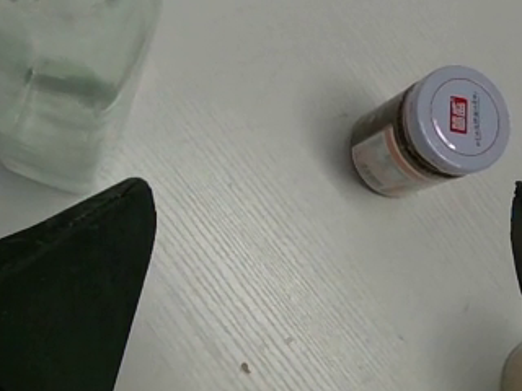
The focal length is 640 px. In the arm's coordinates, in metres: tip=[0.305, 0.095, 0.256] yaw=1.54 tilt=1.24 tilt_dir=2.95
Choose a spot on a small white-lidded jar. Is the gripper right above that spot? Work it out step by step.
Small white-lidded jar: at (442, 129)
Spot straight below the gripper: (156, 276)
Error right in the picture ≈ 0.127 m
Error up in the picture ≈ 0.076 m
Picture right, in the arm's axes = (cos(yaw), sin(yaw)) = (cos(1.54), sin(1.54)) = (0.031, 1.000)
Picture up, in the arm's axes = (-sin(yaw), cos(yaw)) = (-1.000, 0.031)
Move = error right × picture right + error up × picture up = 0.127 × (0.031, 1.000) + 0.076 × (-1.000, 0.031) = (-0.072, 0.129) m
Target = tip + move = (0.305, 0.095) + (-0.072, 0.129) = (0.233, 0.224) m
Distance to move = √((-0.072)² + 0.129²) = 0.148 m
Lined up (within 0.02 m)? 0.148 ≥ 0.02, so no
